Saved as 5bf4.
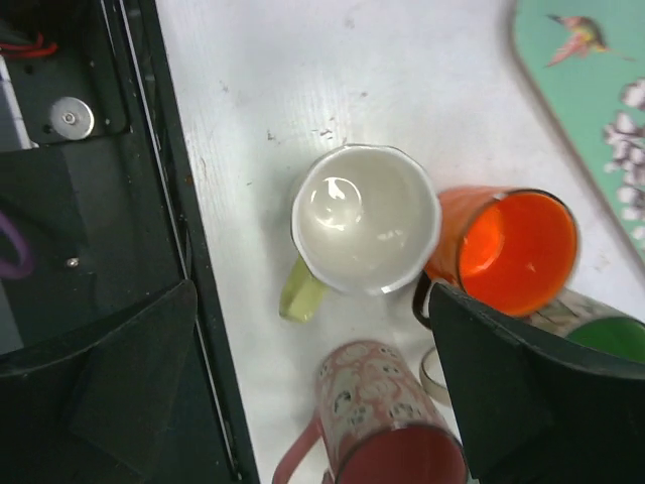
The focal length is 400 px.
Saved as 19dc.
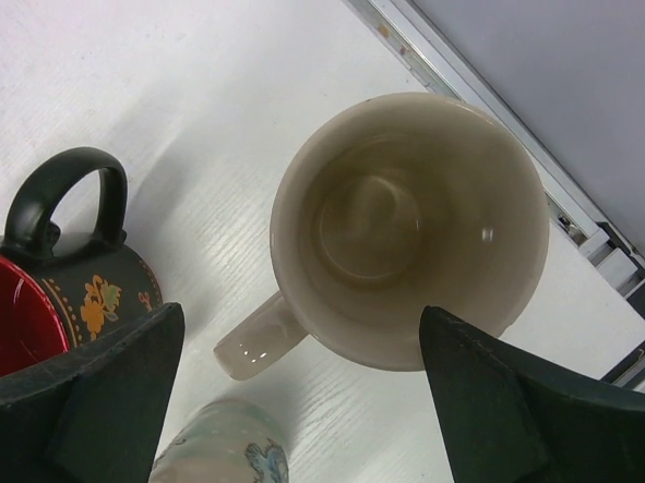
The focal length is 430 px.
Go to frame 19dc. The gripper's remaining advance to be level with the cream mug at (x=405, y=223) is 0.111 metres.
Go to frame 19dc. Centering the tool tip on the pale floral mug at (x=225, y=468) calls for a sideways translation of 0.037 metres left.
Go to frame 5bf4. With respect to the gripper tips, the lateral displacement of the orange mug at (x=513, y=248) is 0.159 metres right.
